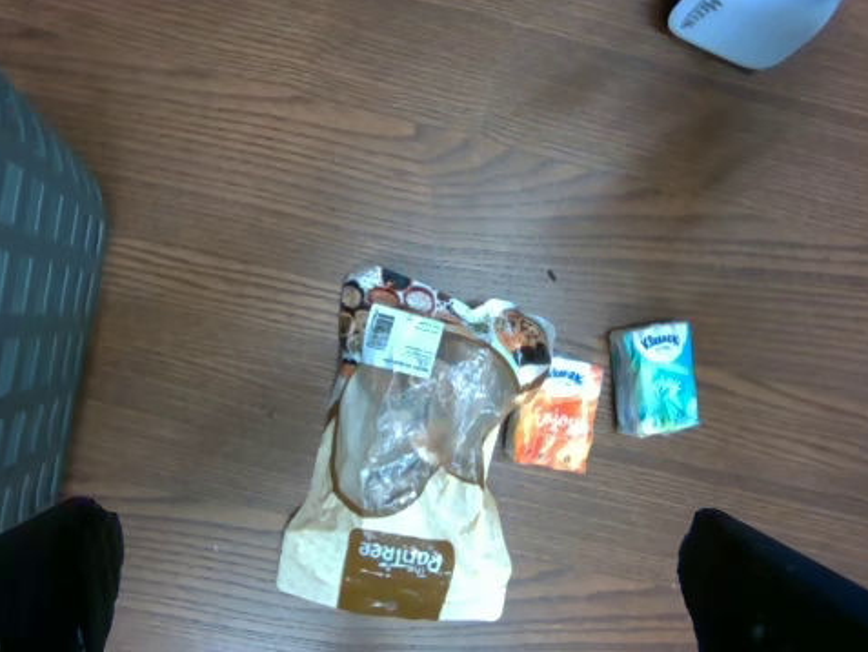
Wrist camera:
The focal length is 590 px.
fingertips—the tan bread bag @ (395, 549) distance? (Unit: meters)
0.298m.
How far are the tips of the gripper jaws from the white barcode label @ (403, 334)? (Unit: meters)
0.285m.
